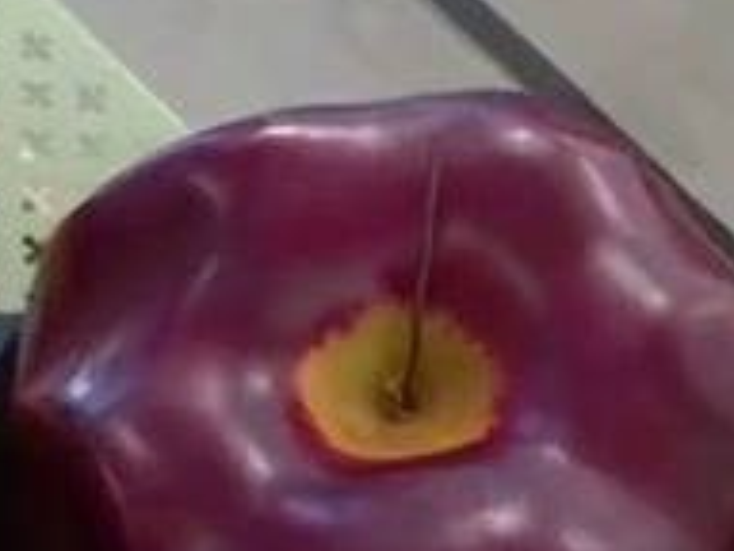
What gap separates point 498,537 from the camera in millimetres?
77

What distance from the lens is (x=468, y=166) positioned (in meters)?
0.09

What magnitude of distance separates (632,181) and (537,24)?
1788mm

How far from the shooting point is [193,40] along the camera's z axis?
60.06 inches

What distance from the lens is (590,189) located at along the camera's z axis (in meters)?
0.09

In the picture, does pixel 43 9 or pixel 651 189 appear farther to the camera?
pixel 43 9

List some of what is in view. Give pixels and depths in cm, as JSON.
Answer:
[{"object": "maroon apple", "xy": [407, 484], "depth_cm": 7.9}]

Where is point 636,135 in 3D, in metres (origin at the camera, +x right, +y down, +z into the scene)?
(0.391, -0.206, 1.830)

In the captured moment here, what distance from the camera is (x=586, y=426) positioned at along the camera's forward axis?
82mm

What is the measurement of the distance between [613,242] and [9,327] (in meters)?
0.05

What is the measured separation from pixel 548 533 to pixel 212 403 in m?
0.02

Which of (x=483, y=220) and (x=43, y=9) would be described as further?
(x=43, y=9)

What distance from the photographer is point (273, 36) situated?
1.58 metres

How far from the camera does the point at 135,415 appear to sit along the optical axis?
0.267ft

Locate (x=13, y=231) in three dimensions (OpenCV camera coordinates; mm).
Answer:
(-67, -9, 234)

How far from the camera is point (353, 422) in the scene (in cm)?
8.5

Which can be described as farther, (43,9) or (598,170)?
(43,9)

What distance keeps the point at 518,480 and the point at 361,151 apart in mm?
27
